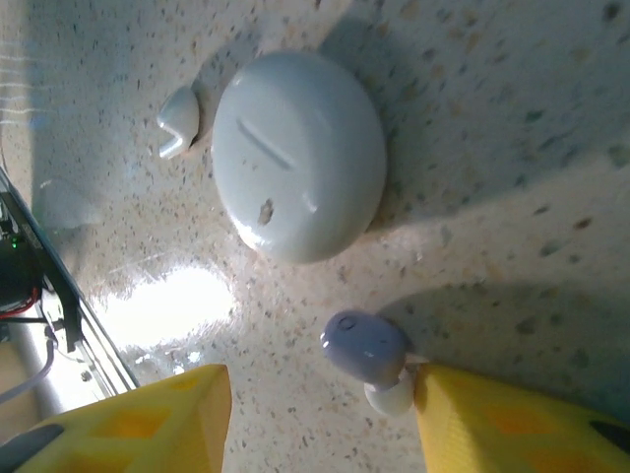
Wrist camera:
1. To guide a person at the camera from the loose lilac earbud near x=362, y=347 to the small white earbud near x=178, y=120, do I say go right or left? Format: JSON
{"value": "left"}
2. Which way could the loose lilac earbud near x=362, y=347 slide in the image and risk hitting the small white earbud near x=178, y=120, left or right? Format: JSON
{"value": "left"}
